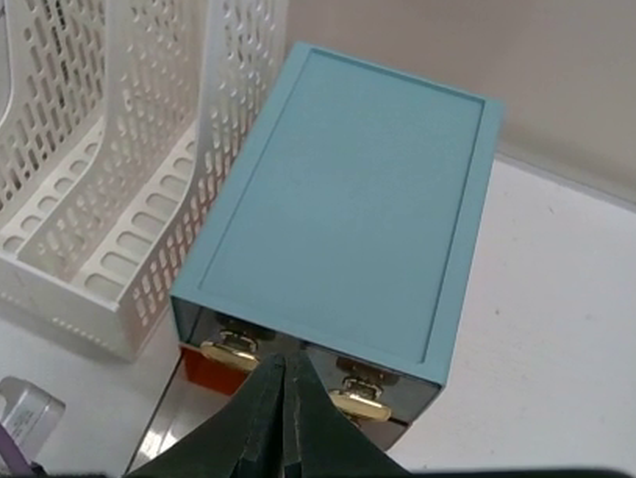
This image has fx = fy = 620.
the depth at the point at x=560, y=5 in mm?
~509 mm
The point at x=7, y=380 is how far from the camera in mm?
~290 mm
The point at x=36, y=163 and the point at x=207, y=250: which is further from the camera?
the point at x=36, y=163
How far away from the viewer does the point at x=369, y=375 sit in mm?
~350 mm
Q: distance between the point at x=7, y=380 and the point at x=207, y=250 in mm?
~128 mm
Measured from the camera, is the point at x=71, y=136 farther than the point at x=177, y=377? (yes/no)
yes
